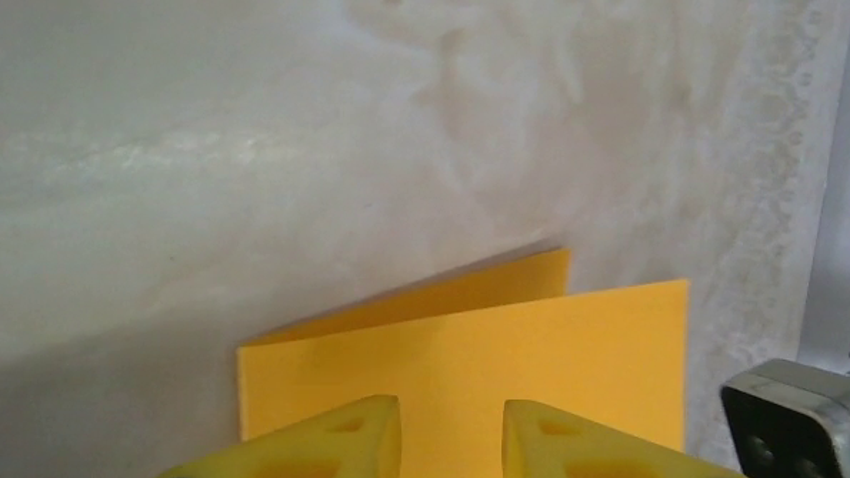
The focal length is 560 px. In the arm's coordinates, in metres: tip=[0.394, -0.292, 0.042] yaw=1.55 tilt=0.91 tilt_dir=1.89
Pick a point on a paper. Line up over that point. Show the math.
Paper: at (597, 356)
Going straight down, the gripper lands at: (373, 391)
Gap right in the picture ~ 0.065 m
Gap up in the picture ~ -0.011 m (measured parallel to the ground, though from here the point appears above the landing spot)
Picture right, in the arm's axes = (cos(yaw), sin(yaw)) = (cos(1.55), sin(1.55)) = (0.021, 1.000)
Picture up, in the arm's axes = (-sin(yaw), cos(yaw)) = (-1.000, 0.021)
Move = gap right * picture right + gap up * picture up = 0.065 * (0.021, 1.000) + (-0.011) * (-1.000, 0.021) = (0.012, 0.065) m
Goal = tip + move = (0.394, -0.292) + (0.012, 0.065) = (0.406, -0.227) m
Distance to move = sqrt(0.012**2 + 0.065**2) = 0.066 m
Lined up before moving (within 0.02 m)? 0.066 >= 0.02, so no
